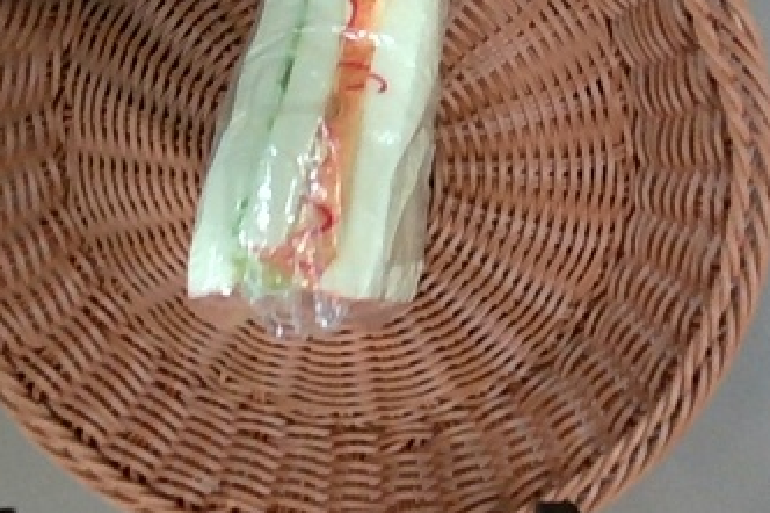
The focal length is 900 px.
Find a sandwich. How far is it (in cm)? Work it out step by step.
Pixel: (325, 91)
Edges: (234, 86), (434, 107)
Apparent size = sqrt((434 - 234)^2 + (107 - 86)^2) = 201 px
Physical size: about 5.5 cm
Depth = focal length * physical size / apparent size = 900 * 5.5 / 201 = 24.6 cm
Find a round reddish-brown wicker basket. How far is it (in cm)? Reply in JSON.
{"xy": [606, 286], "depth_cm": 33.7}
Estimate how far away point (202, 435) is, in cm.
35.5
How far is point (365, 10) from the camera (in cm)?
25.2
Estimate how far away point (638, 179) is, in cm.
32.3
